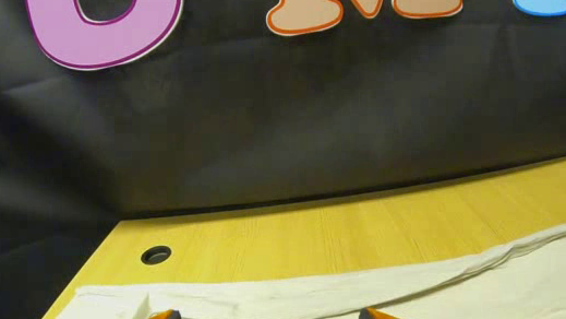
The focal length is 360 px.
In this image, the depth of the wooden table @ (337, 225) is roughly 572 millimeters.
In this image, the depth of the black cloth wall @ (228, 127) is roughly 548 millimeters.
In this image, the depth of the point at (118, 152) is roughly 555 millimeters.
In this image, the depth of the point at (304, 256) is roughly 504 millimeters.
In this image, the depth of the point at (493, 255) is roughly 383 millimeters.
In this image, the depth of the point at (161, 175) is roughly 588 millimeters.
